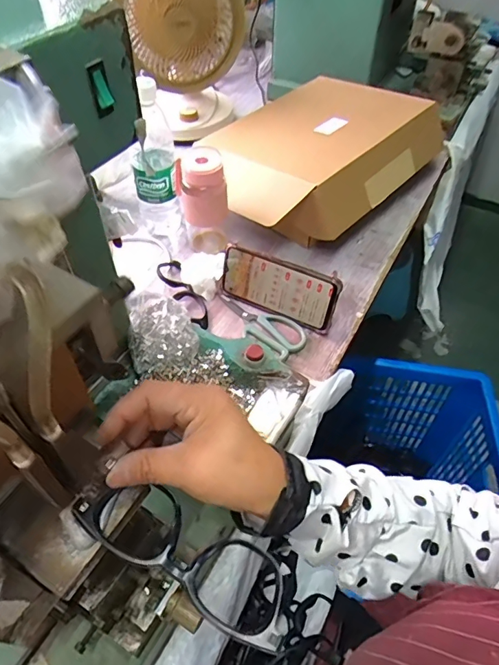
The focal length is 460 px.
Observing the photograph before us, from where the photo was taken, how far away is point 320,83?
3.042ft

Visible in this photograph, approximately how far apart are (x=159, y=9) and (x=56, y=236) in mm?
832

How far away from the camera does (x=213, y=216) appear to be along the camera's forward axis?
26.83 inches

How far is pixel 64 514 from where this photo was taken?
280 millimetres

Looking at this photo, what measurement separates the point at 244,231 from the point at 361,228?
0.659ft

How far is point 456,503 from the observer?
0.346 m

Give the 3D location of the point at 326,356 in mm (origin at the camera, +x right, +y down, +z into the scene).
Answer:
(101, 32, 602)

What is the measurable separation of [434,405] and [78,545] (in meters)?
0.979

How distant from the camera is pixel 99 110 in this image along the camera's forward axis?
0.940 ft

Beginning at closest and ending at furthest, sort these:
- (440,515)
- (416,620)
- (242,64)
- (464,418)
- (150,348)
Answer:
(416,620), (440,515), (150,348), (464,418), (242,64)

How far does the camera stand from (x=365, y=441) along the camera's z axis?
1301mm

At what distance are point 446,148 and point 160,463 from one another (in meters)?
0.957

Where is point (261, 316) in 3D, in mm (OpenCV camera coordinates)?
(17, -23, 642)

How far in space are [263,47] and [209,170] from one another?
2.476 ft

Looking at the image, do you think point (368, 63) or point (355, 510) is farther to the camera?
point (368, 63)

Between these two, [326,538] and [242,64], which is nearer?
[326,538]

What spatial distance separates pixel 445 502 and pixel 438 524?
24mm

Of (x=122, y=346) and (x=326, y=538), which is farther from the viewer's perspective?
(x=122, y=346)

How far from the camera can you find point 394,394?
110.4 cm

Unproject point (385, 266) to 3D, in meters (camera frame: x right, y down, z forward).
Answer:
(0.214, -0.103, 0.721)

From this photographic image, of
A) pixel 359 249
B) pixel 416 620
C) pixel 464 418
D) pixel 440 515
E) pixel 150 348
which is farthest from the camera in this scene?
pixel 464 418

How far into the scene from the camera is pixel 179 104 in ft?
3.001

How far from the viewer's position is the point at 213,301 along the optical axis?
0.663 meters
